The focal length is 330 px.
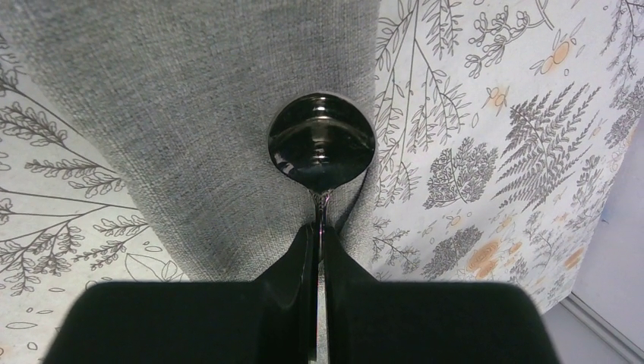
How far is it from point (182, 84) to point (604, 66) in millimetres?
256

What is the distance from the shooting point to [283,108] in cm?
10.4

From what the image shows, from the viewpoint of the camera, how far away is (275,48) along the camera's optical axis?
94 millimetres

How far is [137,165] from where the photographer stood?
91 mm

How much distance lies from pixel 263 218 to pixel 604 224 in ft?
1.681

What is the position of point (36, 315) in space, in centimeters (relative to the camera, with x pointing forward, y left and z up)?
(12.7, 11.3, -5.1)

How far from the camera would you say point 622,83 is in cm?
23.4

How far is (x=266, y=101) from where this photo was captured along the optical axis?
0.101m

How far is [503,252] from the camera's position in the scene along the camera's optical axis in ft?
1.088

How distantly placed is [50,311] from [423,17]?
0.617 ft

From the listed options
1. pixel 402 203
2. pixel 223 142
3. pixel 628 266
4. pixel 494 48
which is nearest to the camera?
pixel 223 142

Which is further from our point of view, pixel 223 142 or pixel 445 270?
pixel 445 270

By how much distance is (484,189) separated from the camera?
0.765ft

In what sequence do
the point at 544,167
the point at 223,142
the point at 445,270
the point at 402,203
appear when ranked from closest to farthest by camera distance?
the point at 223,142 < the point at 402,203 < the point at 544,167 < the point at 445,270

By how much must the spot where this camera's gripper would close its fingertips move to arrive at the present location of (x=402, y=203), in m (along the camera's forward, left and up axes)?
(0.047, -0.049, 0.008)

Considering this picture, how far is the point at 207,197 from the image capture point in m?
0.108

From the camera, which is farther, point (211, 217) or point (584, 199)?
point (584, 199)

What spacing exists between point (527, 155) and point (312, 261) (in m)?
0.206

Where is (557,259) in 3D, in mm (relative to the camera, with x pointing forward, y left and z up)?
(456, -330, -105)

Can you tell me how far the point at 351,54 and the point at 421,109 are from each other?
64 millimetres

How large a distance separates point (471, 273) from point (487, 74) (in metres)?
0.226

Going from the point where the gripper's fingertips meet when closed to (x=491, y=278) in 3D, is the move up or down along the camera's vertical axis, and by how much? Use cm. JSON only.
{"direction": "down", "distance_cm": 8.7}

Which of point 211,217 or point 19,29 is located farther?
point 211,217

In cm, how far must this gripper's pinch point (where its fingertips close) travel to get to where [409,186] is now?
6.8

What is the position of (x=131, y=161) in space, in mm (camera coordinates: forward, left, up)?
(90, 53, 7)

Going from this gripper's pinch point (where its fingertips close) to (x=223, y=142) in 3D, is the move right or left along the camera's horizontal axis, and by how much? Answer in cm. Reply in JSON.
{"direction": "left", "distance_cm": 2.9}

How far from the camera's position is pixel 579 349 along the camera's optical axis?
2.195ft
